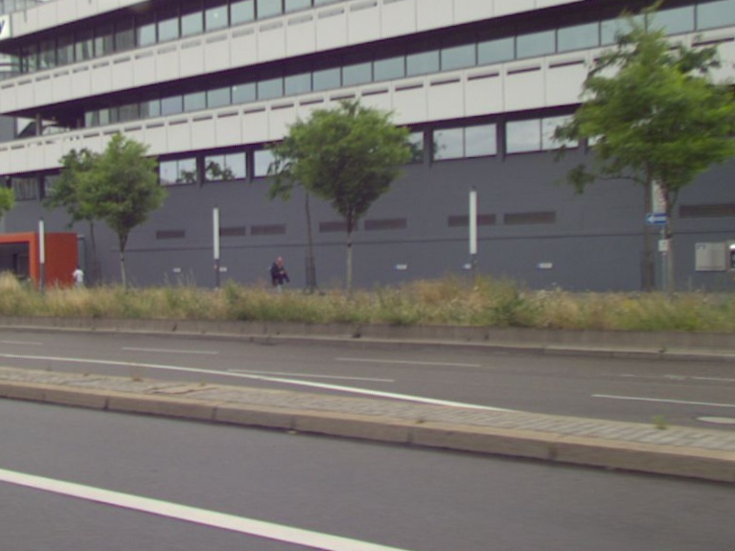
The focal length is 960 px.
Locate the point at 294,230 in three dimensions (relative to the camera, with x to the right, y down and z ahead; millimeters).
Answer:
(-3918, -2301, 49993)

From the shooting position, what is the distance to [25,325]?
1171 inches

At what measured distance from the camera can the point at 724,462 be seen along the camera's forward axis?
7.49m

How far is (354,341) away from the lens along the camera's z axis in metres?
23.0

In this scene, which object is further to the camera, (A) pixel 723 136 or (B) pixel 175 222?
(B) pixel 175 222

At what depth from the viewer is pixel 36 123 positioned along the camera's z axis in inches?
2400

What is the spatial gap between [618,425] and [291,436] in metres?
3.60

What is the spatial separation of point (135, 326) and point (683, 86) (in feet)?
50.4

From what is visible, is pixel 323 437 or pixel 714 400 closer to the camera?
pixel 323 437

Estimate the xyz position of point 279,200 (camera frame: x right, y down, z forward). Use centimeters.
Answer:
(-415, -335, 4399)

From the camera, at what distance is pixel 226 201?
52340 millimetres

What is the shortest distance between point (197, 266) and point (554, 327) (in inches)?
1402

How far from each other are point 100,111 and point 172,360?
41412mm

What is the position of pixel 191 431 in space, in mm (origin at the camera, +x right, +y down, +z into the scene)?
(-1900, 1628, 10110)

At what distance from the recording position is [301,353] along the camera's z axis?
22.9m

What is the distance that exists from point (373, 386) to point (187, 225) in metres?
40.5

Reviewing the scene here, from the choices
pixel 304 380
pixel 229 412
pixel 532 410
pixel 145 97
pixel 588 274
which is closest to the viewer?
pixel 229 412

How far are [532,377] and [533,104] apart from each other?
26878mm

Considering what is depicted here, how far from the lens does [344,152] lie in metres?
24.5

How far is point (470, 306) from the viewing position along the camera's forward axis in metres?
23.4

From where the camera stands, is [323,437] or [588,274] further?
[588,274]

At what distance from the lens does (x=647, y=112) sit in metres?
22.3

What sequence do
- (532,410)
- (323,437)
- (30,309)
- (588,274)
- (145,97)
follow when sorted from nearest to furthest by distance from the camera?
1. (323,437)
2. (532,410)
3. (30,309)
4. (588,274)
5. (145,97)
